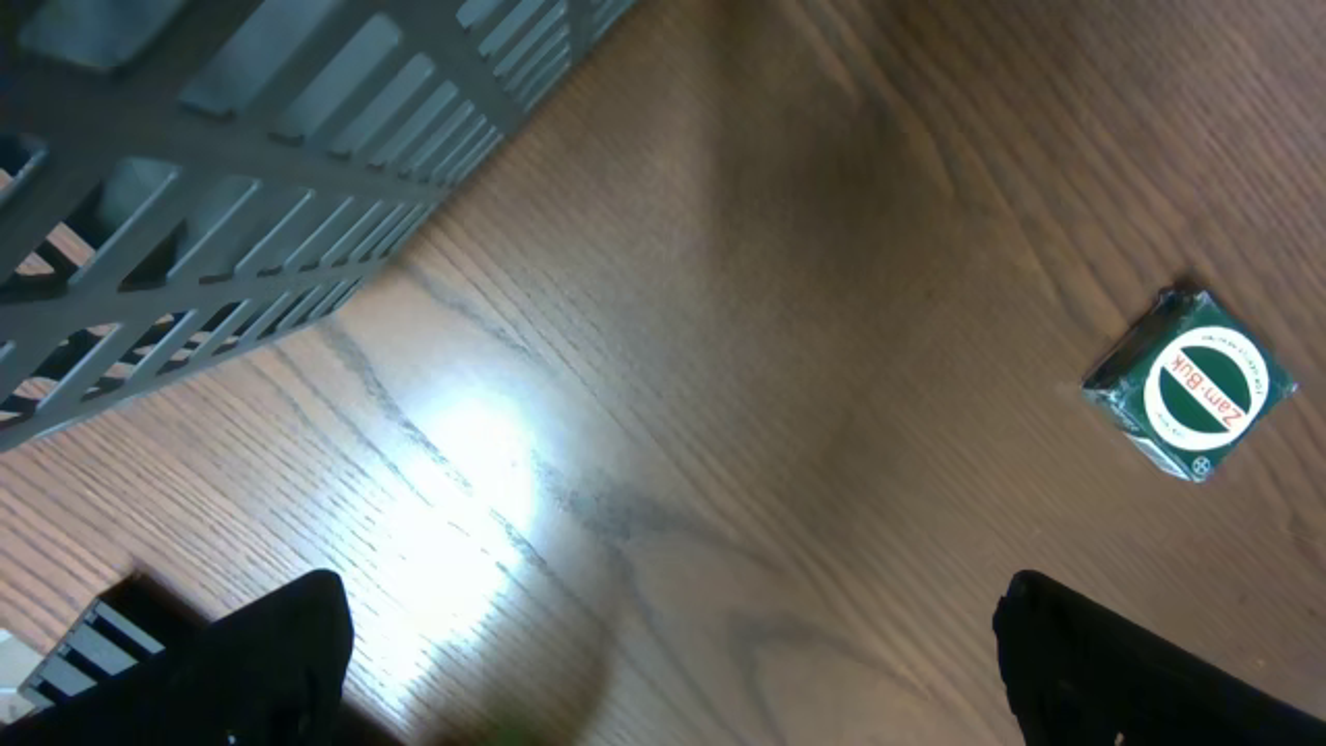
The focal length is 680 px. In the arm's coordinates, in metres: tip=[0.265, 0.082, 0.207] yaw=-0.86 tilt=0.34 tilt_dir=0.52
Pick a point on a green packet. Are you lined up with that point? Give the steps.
Green packet: at (1186, 384)
Spot straight below the gripper: (634, 391)
Gap right in the picture ≈ 0.248 m
Gap up in the picture ≈ 0.008 m
Picture right, in the arm's axes = (cos(yaw), sin(yaw)) = (cos(-0.86), sin(-0.86)) = (0.652, -0.758)
Picture up, in the arm's axes = (-sin(yaw), cos(yaw)) = (0.758, 0.652)
Move = gap right × picture right + gap up × picture up = 0.248 × (0.652, -0.758) + 0.008 × (0.758, 0.652) = (0.168, -0.183) m
New position = tip + move = (0.265, 0.082) + (0.168, -0.183) = (0.433, -0.101) m
Distance to move = √(0.168² + (-0.183)²) = 0.248 m
Lined up (within 0.02 m)? 0.248 ≥ 0.02, so no
